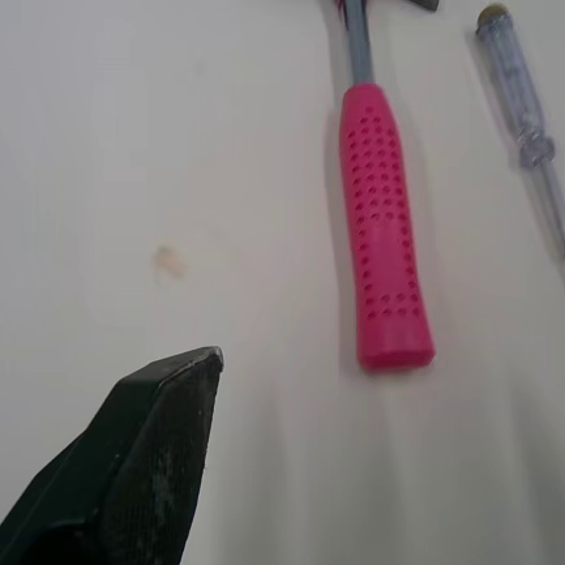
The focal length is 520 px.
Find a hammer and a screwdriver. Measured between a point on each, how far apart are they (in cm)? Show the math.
Hammer: pixel (394, 329), depth ≈ 15.7 cm
Screwdriver: pixel (495, 26), depth ≈ 20.5 cm
Difference in the image plane ≈ 12.8 cm
Depth difference = 20.5 − 15.7 = 4.8 cm
Total distance = √(difference in the image plane² + depth difference²) = √(12.8² + 4.8²) = 13.7 cm
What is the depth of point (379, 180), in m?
0.170
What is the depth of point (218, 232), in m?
0.170
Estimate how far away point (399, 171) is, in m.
0.174
